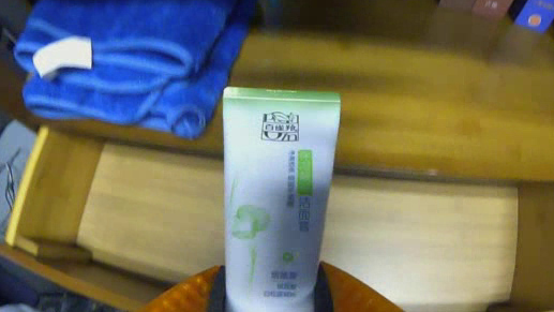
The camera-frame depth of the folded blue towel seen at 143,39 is twenty-two centimetres.
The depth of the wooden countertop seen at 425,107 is twenty-five centimetres.
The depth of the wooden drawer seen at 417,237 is thirty-one centimetres.
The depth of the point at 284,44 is twenty-eight centimetres.
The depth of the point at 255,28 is twenty-nine centimetres.
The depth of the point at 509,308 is twenty-six centimetres.
